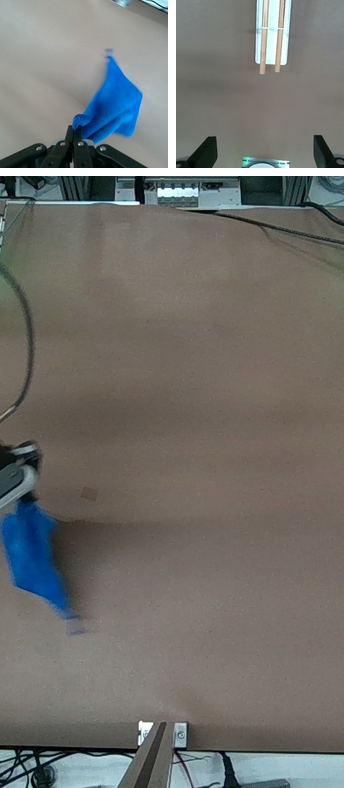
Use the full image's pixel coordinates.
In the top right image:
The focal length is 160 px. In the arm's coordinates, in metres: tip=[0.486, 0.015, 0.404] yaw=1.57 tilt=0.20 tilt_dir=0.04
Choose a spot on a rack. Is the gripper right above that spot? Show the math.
Rack: at (265, 24)
Where the gripper would land: (271, 61)
Gap right in the picture: about -0.011 m
Gap up in the picture: about 0.115 m
Picture right, in the arm's axes = (cos(yaw), sin(yaw)) = (cos(1.57), sin(1.57)) = (0.001, 1.000)
Picture up, in the arm's axes = (-sin(yaw), cos(yaw)) = (-1.000, 0.001)
Move = gap right * picture right + gap up * picture up = -0.011 * (0.001, 1.000) + 0.115 * (-1.000, 0.001) = (-0.115, -0.011) m
Target = tip + move = (0.486, 0.015) + (-0.115, -0.011) = (0.371, 0.004) m
Length of the move = sqrt((-0.115)^2 + (-0.011)^2) = 0.116 m
Lined up (within 0.02 m)? 0.116 >= 0.02, so no
